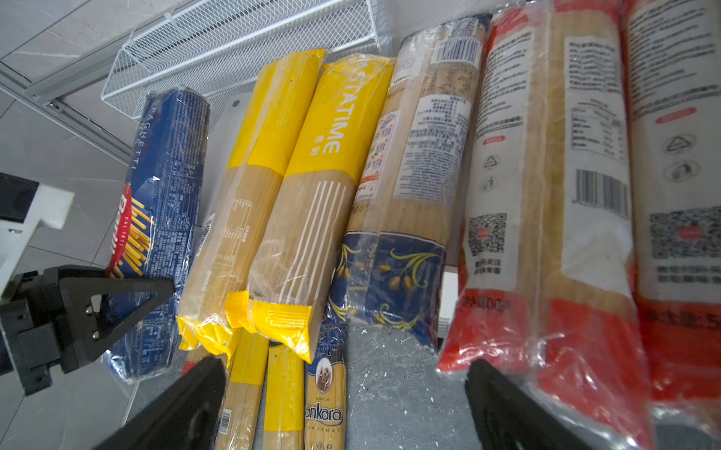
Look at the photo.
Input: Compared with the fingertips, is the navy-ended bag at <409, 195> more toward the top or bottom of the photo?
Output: The navy-ended bag at <409, 195> is nearer the top of the photo than the fingertips.
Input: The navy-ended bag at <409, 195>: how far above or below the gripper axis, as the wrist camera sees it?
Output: 29 millimetres up in the tool frame.
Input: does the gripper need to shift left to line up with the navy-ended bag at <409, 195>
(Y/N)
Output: N
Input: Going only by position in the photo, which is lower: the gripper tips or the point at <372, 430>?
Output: The point at <372, 430> is lower in the photo.
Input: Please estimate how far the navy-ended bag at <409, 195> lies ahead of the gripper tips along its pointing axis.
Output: I'd say 95 millimetres.
